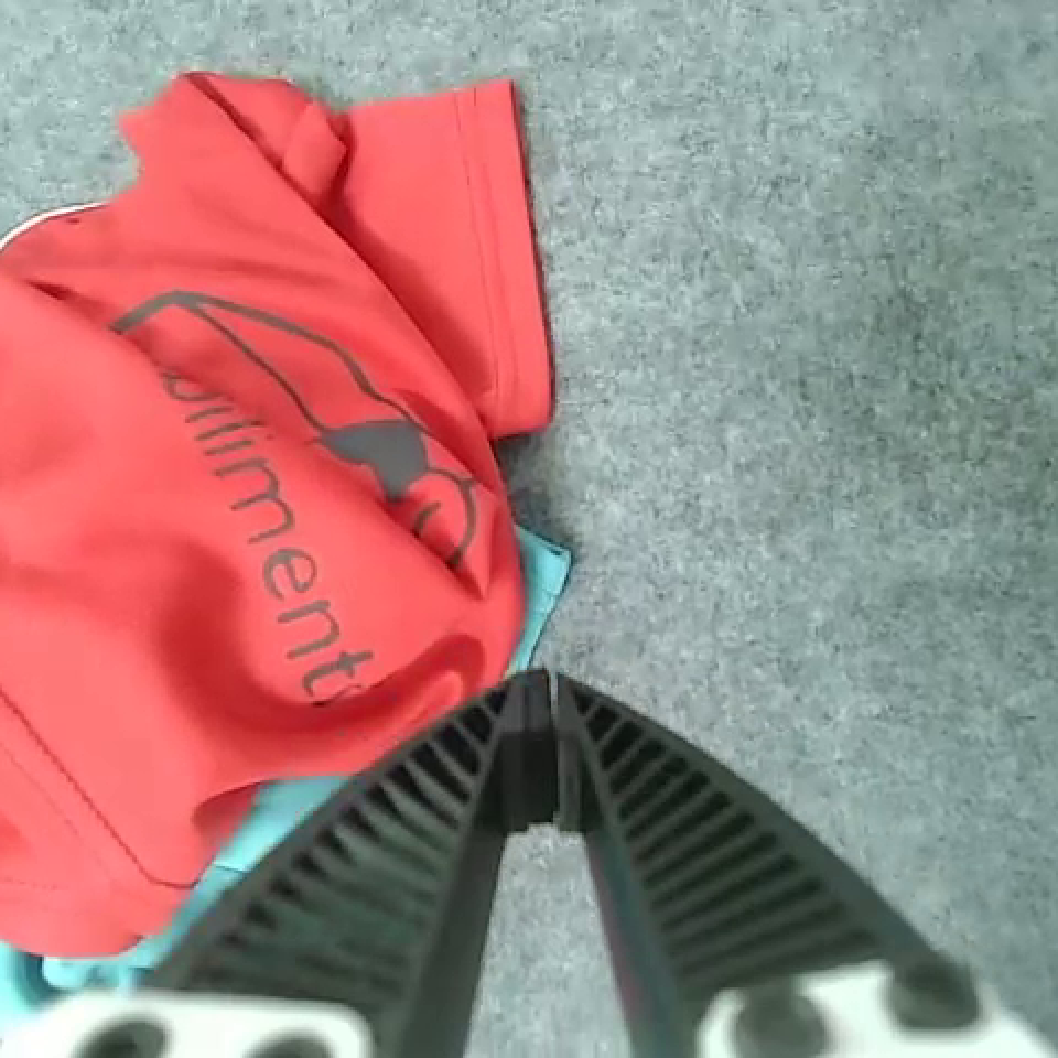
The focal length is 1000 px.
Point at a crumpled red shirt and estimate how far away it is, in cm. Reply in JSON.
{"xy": [192, 530], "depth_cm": 20.4}
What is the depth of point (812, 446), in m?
0.26
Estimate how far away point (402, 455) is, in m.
0.22
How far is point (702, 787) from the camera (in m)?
0.11
